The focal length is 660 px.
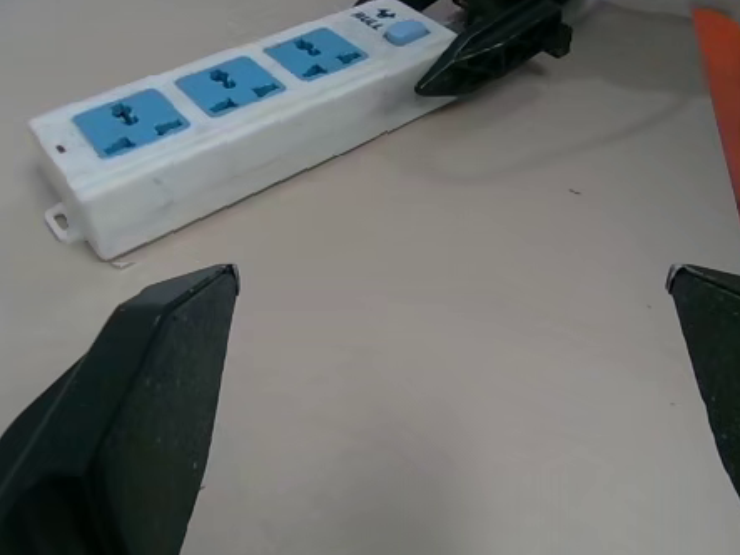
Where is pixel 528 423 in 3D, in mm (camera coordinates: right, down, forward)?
(48, 44, 202)

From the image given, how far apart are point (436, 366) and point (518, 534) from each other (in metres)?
0.056

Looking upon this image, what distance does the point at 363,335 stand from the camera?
0.222m

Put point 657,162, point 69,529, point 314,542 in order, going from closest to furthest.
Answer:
point 69,529, point 314,542, point 657,162

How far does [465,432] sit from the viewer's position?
0.654 ft

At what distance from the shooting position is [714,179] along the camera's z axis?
0.278 meters

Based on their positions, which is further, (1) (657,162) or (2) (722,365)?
(1) (657,162)

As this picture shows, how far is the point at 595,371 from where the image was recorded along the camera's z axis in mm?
214

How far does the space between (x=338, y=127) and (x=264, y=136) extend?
0.035 meters

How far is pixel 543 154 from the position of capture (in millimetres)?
285

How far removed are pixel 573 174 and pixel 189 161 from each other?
157 mm

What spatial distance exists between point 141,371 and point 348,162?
217 mm

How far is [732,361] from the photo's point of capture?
0.278 ft

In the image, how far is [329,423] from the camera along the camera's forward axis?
200 mm

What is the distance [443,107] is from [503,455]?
0.172 meters

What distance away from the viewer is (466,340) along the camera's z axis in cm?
22.1

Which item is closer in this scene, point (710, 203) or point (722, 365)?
point (722, 365)

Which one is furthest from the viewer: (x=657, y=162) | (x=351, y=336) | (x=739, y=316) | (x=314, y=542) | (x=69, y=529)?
(x=657, y=162)

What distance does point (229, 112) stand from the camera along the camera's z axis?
0.800 feet

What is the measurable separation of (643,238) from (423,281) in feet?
0.300

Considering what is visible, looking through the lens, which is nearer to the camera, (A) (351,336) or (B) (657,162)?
(A) (351,336)

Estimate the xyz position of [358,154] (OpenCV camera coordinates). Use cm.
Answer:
(-0.5, -5.3, 28.3)

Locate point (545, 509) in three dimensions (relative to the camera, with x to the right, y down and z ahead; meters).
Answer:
(0.049, 0.064, 0.185)
